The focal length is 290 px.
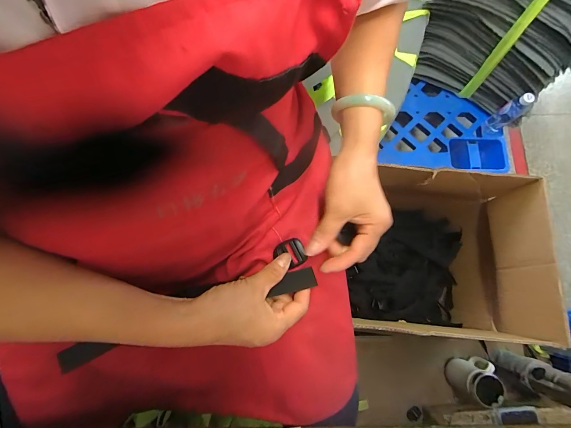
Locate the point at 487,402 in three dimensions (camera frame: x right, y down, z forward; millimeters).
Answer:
(472, 441, 667)

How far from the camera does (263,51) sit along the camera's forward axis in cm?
15.8

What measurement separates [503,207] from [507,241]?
0.09 m

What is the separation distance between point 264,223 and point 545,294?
0.61m

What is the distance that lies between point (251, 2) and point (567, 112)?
1.61m

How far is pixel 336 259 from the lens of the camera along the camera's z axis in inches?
12.19

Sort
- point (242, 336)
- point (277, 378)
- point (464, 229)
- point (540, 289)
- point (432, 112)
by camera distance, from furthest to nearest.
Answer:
point (432, 112) → point (464, 229) → point (540, 289) → point (277, 378) → point (242, 336)

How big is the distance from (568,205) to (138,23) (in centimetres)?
150.0

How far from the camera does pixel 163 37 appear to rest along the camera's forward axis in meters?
0.14

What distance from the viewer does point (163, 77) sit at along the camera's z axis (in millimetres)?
143

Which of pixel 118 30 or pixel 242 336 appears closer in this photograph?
pixel 118 30

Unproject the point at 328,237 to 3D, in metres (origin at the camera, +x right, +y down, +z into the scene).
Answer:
(0.047, 0.025, 0.307)

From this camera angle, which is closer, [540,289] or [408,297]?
[540,289]

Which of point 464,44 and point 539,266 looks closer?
point 539,266

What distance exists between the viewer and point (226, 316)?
10.26 inches

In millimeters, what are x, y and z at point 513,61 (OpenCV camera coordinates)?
(662, -442, 829)

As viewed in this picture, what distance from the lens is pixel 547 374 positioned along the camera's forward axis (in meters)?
0.66

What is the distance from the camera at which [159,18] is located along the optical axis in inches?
5.43

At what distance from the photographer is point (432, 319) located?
0.92m

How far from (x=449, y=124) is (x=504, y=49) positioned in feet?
0.89

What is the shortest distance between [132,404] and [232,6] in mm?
485

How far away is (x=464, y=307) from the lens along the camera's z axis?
0.83 meters

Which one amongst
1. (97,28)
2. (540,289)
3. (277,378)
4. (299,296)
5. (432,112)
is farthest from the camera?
(432,112)
